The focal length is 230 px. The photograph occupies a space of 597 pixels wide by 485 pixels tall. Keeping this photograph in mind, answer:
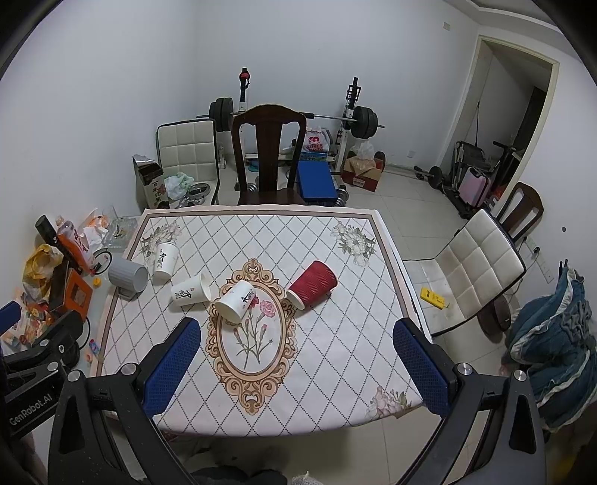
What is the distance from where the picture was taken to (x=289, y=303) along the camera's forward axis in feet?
1.93

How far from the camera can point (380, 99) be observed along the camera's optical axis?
196.2 centimetres

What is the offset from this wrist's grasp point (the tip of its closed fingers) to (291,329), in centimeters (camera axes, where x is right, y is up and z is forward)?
(-1.4, -14.8, 41.5)

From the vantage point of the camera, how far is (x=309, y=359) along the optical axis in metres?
0.50

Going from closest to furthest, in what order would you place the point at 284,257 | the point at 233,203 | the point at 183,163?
1. the point at 284,257
2. the point at 183,163
3. the point at 233,203

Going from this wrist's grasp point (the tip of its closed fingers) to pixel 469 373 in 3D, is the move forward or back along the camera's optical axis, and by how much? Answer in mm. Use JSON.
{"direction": "back", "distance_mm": 69}

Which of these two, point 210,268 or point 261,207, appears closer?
point 210,268

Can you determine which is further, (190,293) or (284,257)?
(284,257)

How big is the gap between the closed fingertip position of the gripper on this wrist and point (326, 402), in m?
0.43

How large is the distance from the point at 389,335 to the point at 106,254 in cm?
95.0

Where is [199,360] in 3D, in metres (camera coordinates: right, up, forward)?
(-0.226, -0.250, 0.462)

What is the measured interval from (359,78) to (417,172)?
5.038 ft

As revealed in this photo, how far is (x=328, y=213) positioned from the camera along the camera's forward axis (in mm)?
835

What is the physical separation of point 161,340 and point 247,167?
7.231ft

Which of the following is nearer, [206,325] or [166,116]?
[206,325]

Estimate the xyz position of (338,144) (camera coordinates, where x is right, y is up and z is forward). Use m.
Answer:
(0.441, 1.156, 2.216)

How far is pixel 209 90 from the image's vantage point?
1718 mm

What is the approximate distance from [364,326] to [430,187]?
282.6cm

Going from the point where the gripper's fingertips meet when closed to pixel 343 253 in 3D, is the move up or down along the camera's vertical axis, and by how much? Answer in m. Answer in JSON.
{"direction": "up", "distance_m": 0.036}

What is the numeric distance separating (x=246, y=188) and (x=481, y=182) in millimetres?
2555

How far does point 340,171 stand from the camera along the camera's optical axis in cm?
232.3

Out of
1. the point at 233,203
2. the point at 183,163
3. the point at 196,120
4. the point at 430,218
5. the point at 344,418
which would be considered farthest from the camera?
the point at 430,218

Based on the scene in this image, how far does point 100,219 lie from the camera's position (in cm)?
63.9

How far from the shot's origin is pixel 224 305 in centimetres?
49.2

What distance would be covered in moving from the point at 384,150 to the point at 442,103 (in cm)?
104.8

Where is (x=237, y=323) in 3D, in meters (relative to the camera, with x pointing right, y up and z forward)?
(-0.142, -0.166, 0.522)

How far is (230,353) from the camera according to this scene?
486mm
